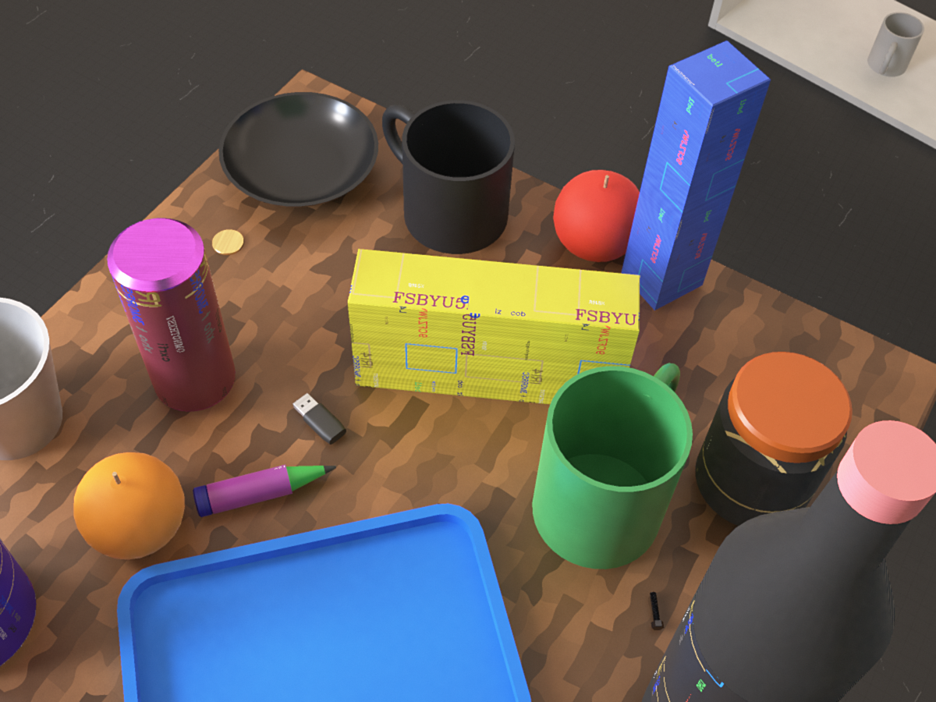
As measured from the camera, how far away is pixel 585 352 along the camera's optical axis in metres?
0.676

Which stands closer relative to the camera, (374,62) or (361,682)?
(361,682)

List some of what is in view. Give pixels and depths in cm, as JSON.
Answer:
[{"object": "mug", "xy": [615, 449], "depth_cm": 69.5}]

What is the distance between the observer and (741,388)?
62.3cm

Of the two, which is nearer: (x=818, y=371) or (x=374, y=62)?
(x=818, y=371)

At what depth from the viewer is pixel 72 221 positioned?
1.662 meters

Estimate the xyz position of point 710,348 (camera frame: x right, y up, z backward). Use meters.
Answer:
(0.165, 0.002, -0.758)

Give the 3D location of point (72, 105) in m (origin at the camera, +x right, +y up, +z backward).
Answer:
(-0.639, 0.396, -1.800)

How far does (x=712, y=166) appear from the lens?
669 mm

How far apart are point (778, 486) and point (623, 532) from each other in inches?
3.60

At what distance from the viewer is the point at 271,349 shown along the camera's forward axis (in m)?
0.747

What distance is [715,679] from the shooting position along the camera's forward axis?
48.0 centimetres

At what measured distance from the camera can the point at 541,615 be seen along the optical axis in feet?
2.123

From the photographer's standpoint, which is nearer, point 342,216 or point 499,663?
point 499,663

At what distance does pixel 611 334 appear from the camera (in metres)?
0.658

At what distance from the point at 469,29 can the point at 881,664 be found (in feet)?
3.994

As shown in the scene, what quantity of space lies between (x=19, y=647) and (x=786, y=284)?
1.270 meters

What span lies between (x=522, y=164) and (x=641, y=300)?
1.010m
